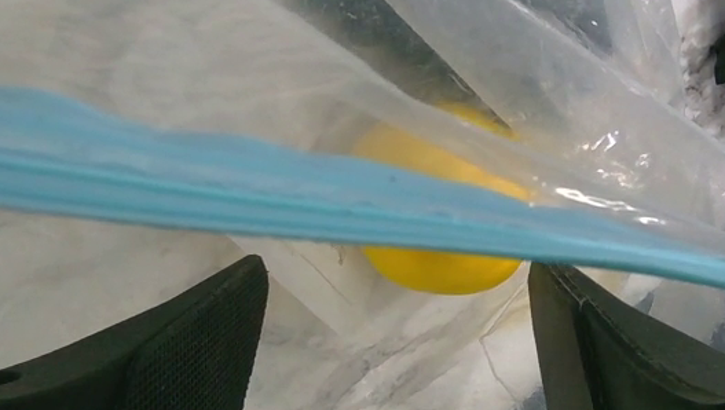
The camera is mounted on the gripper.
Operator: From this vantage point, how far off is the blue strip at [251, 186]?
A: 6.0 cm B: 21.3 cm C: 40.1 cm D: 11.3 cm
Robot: B
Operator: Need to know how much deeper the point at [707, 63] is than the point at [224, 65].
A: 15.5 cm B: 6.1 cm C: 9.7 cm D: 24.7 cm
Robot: A
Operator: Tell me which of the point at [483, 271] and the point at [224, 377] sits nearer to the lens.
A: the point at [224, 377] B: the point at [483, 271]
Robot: A
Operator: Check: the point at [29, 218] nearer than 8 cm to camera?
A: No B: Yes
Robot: A
